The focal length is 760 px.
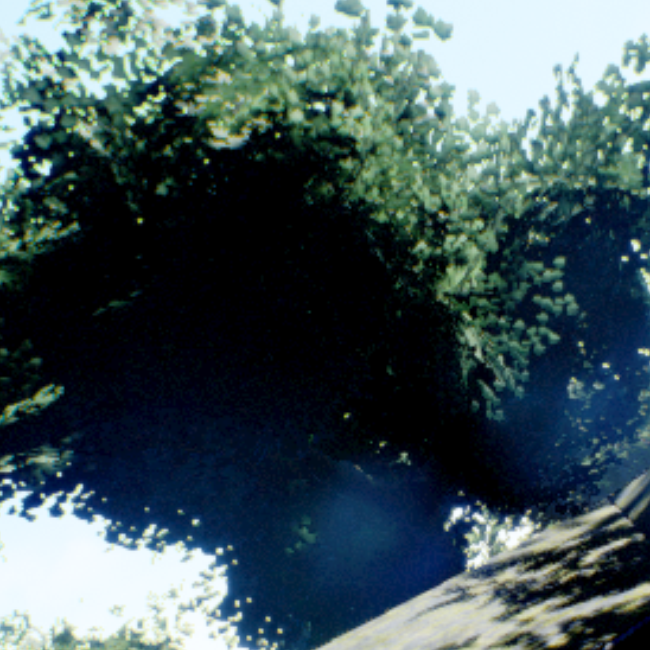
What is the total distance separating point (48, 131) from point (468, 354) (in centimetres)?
1272

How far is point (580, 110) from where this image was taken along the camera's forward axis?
74.5 feet

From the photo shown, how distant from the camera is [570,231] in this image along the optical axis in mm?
23368

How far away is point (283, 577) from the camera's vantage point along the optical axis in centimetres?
2711

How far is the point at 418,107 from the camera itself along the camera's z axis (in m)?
21.6

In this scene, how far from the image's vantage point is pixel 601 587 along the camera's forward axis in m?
10.8

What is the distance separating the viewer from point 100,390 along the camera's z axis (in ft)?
67.8

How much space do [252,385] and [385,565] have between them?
731 cm

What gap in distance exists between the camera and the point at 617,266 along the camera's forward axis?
25349 mm

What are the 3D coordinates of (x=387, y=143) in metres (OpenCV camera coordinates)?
(1.60, -4.01, 18.65)

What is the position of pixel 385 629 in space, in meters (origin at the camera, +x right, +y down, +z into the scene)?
(1.08, 5.67, 13.44)

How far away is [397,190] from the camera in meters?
19.1

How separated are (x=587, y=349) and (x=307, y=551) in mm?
12177

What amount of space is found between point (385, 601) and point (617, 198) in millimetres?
14889

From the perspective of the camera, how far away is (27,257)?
67.1 feet

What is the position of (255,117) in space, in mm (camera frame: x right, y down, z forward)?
(-1375, -4506, 19215)
